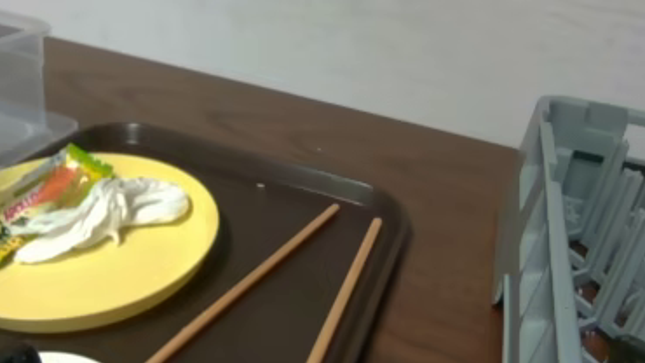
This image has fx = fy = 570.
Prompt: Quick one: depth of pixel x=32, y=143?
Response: 48.0 centimeters

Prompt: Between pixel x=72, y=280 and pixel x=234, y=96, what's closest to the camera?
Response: Pixel x=72, y=280

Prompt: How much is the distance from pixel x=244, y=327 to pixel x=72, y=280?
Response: 11.4 centimeters

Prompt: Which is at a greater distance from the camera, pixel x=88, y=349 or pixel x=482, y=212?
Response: Pixel x=482, y=212

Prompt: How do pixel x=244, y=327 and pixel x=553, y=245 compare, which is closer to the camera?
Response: Pixel x=553, y=245

